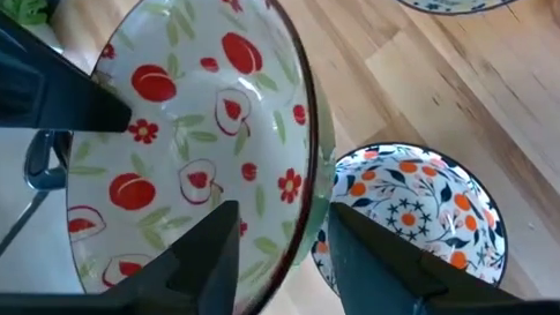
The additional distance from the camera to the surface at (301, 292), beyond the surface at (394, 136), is 54 mm.
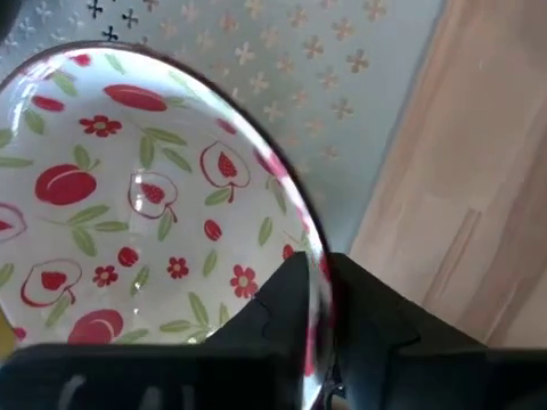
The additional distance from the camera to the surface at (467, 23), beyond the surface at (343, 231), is 99 mm.
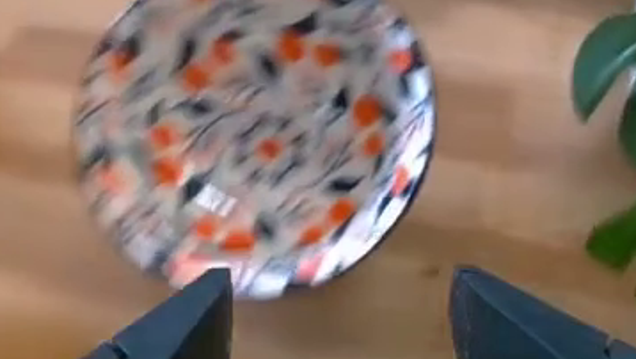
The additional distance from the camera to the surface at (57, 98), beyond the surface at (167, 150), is 48 mm.
